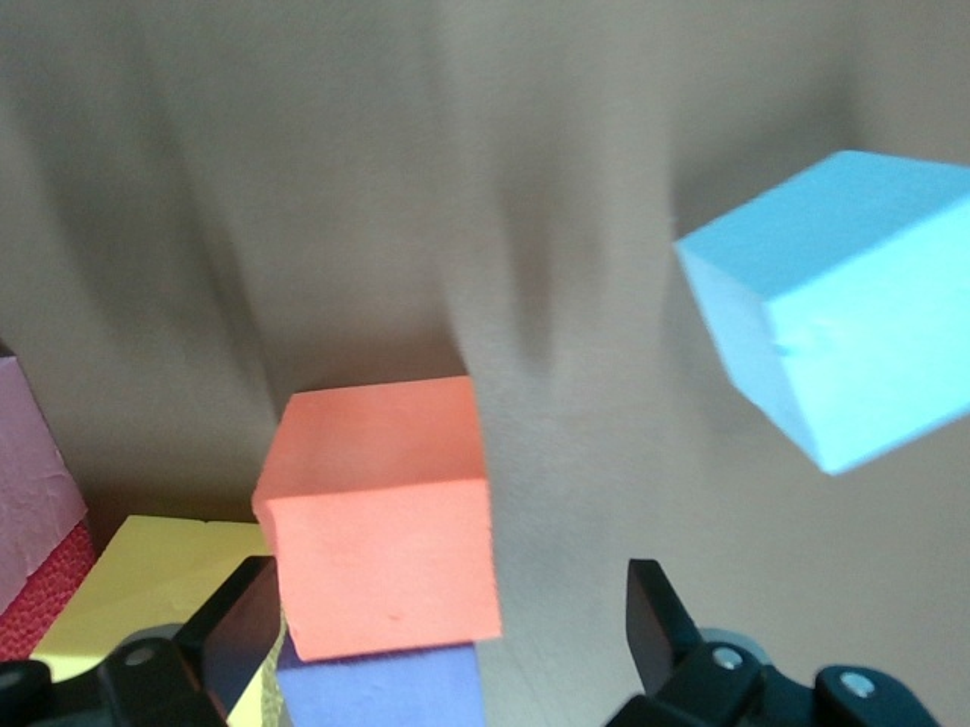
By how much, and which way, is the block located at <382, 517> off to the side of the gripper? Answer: Left 0.017 m.
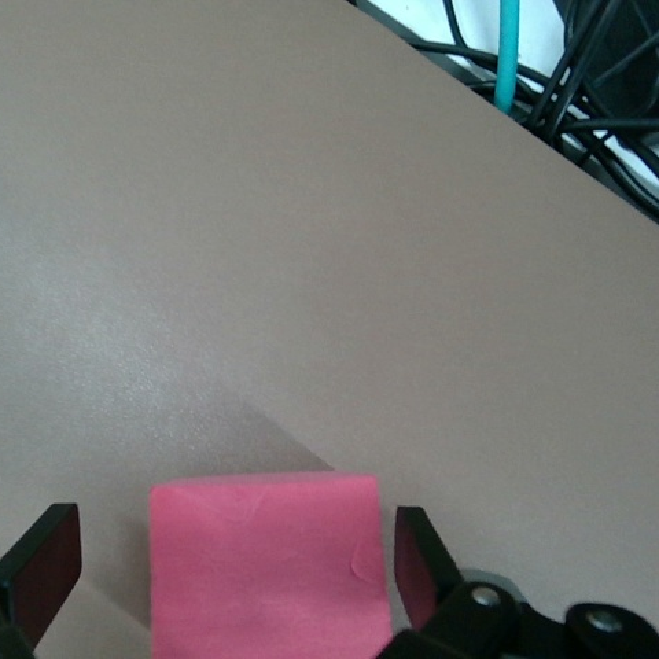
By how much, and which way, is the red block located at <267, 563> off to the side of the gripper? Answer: Right 0.009 m.
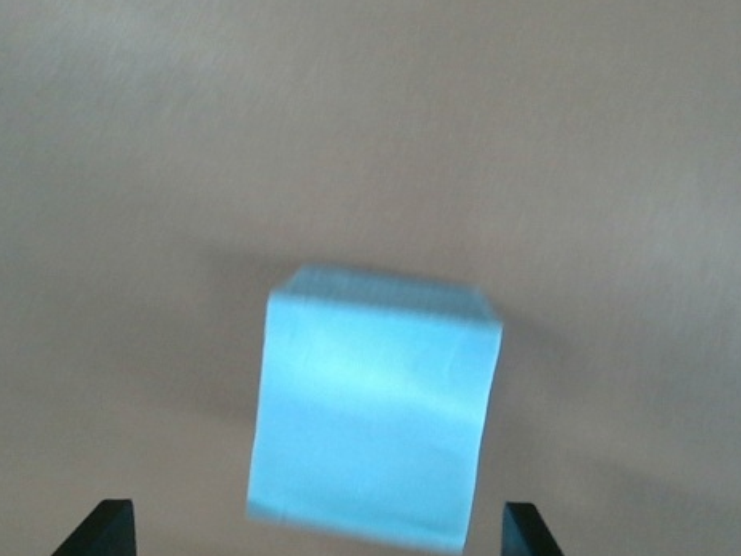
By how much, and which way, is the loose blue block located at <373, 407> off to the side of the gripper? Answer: Right 0.015 m.
